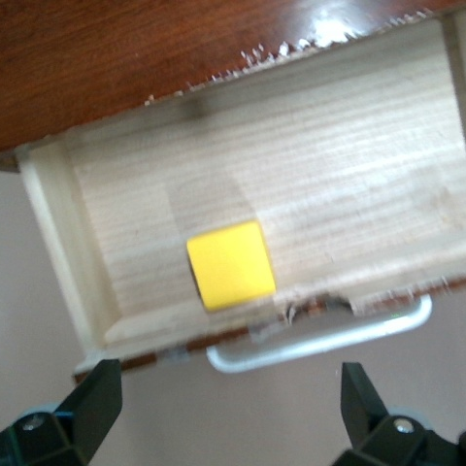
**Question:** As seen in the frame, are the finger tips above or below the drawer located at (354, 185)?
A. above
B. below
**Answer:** B.

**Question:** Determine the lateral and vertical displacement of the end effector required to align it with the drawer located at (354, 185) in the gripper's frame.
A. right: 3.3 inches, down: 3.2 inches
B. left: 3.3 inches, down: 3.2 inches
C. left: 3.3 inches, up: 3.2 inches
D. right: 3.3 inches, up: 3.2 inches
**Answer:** D.

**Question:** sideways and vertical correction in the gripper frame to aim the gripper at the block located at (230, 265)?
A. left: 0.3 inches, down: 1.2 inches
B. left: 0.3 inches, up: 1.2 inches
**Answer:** B.

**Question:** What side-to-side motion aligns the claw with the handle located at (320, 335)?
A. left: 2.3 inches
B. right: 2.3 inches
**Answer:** B.

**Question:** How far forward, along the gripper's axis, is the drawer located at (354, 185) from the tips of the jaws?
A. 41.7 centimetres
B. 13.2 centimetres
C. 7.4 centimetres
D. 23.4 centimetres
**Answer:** B.

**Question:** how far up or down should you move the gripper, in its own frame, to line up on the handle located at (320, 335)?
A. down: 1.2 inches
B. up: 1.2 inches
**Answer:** A.

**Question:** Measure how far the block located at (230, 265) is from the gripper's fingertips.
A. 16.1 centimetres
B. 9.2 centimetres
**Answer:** B.

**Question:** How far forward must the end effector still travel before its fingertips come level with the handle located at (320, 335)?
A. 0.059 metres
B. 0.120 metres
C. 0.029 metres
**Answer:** B.

